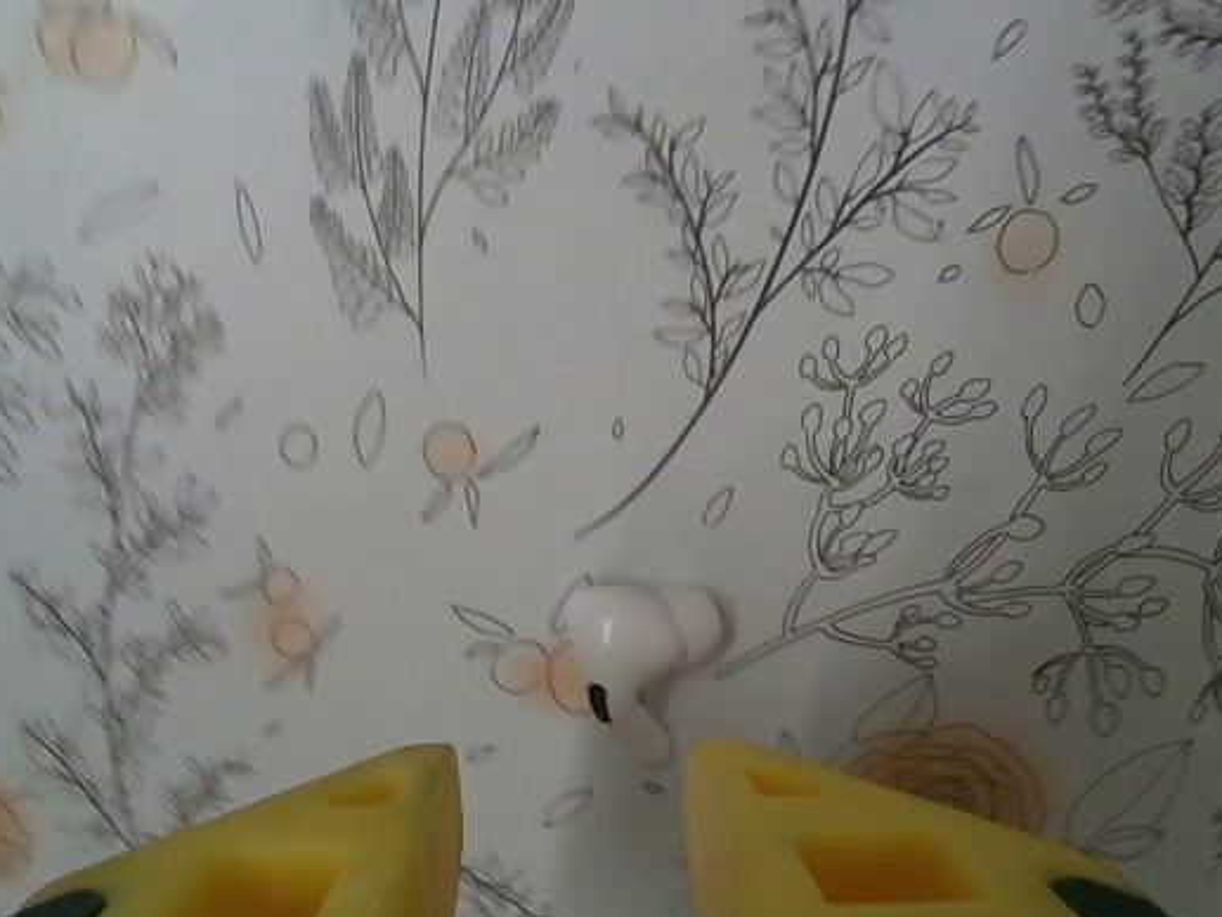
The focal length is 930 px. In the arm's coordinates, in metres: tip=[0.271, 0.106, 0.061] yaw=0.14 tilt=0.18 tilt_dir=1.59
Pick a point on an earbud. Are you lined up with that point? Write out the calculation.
Earbud: at (637, 636)
Where the gripper would land: (560, 575)
Error right in the image ≈ 0.011 m
Error up in the image ≈ -0.007 m
Image right, in the arm's axes = (cos(yaw), sin(yaw)) = (cos(0.14), sin(0.14)) = (0.990, 0.140)
Image up, in the arm's axes = (-sin(yaw), cos(yaw)) = (-0.140, 0.990)
Move = error right × image right + error up × image up = 0.011 × (0.990, 0.140) + (-0.007) × (-0.140, 0.990) = (0.012, -0.005) m
Target = tip + move = (0.271, 0.106) + (0.012, -0.005) = (0.283, 0.101) m
Distance to move = √(0.012² + (-0.005)²) = 0.013 m
Lined up (within 0.02 m)? 0.013 < 0.02, so yes
